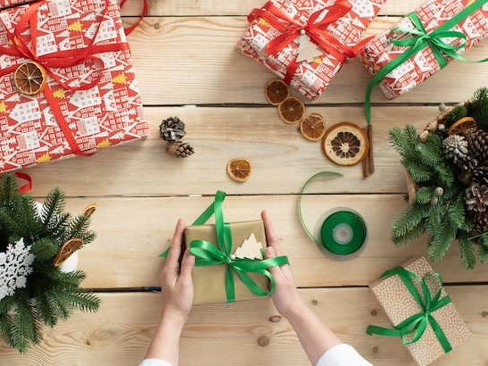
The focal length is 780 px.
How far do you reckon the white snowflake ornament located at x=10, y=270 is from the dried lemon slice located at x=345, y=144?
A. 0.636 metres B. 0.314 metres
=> A. 0.636 metres
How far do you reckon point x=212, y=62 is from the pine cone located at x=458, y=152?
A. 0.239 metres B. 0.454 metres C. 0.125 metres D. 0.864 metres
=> B. 0.454 metres
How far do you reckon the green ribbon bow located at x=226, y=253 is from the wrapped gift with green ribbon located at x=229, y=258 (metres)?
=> 0.011 metres.
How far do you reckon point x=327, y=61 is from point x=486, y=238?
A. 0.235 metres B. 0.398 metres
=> B. 0.398 metres
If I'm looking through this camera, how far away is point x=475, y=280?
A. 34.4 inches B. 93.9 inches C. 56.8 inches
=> C. 56.8 inches
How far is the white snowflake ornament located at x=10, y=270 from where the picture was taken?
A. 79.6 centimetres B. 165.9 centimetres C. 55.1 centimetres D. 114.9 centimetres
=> D. 114.9 centimetres
